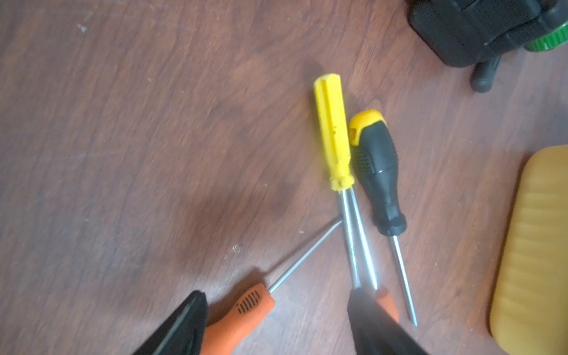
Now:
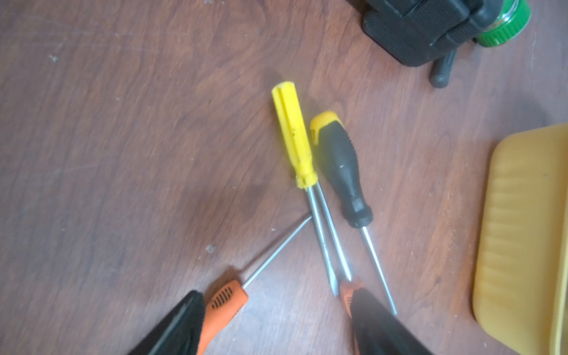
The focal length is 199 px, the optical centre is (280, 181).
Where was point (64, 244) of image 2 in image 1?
[86, 235]
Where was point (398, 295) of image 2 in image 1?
[418, 306]
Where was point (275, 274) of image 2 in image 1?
[301, 278]
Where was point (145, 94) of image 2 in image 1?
[179, 76]
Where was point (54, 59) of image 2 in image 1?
[83, 29]
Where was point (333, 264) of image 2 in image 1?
[359, 271]
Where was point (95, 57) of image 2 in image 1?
[128, 30]
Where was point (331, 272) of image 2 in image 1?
[356, 280]
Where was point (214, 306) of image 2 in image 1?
[240, 310]
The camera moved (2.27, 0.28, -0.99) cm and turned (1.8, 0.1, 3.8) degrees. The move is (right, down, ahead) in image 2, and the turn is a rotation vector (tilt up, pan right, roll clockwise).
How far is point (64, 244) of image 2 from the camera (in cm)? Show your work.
Match in image 1: (86, 235)
Lens distortion: small
With the camera's turn undone = (86, 235) rotated by (-1.8, -0.1, -3.8) degrees = (88, 255)
Shift in x = 88 - 64 = 24 px
Pixels from centre = 88 - 280 = -192 px
Depth = (focal length * move right - pixels from centre * move ahead) / shift = (199 * 2.27 - (-192) * (-0.99)) / 24 = (451.73 - 190.08) / 24 = 261.65 / 24 = 10.9 cm
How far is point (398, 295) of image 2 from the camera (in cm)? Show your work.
Match in image 1: (418, 306)
Lens distortion: small, but non-square pixels can throw off triangulation
Estimated depth ~ 19.6 cm
